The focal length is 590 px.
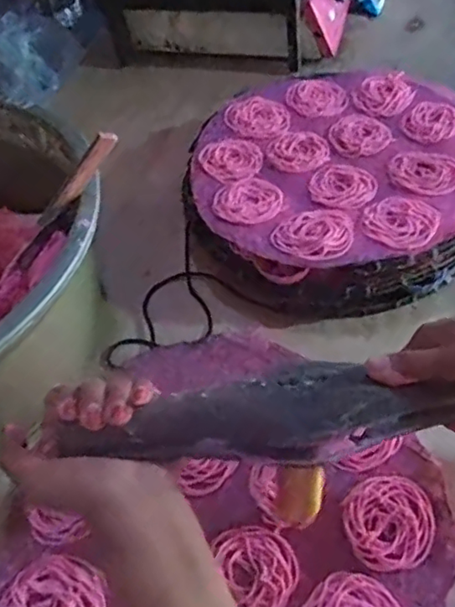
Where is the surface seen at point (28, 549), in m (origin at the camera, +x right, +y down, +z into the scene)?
(-0.156, 0.194, 0.502)

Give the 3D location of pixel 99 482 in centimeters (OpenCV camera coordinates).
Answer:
(-7.8, 11.1, 38.8)

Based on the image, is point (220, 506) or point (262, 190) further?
point (262, 190)

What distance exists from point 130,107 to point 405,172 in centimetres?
51.0

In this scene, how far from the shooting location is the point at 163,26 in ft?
3.171

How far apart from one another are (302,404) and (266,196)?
1.045ft

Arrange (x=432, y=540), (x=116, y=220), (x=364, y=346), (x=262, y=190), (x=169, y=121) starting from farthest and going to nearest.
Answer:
(x=169, y=121) > (x=116, y=220) > (x=262, y=190) > (x=364, y=346) > (x=432, y=540)

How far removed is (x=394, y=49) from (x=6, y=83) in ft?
2.339

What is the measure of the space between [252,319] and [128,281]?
0.148 meters

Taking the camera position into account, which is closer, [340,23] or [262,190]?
[262,190]

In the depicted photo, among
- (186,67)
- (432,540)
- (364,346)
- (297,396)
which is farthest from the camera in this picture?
(186,67)

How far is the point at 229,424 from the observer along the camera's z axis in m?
0.375

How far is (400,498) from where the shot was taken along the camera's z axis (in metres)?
0.485

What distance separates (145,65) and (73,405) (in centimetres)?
79.9

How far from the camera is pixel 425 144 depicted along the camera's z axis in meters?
0.663

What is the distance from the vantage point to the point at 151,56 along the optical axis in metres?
1.013

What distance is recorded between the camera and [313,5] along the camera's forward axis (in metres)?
0.892

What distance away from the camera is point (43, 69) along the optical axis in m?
1.021

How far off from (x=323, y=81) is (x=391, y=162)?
0.594ft

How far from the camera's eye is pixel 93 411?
379 millimetres

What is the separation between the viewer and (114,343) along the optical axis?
62.7 centimetres

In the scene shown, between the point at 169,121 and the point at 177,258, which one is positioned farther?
the point at 169,121

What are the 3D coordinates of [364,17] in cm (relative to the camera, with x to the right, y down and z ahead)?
(25.7, -53.8, 105.1)
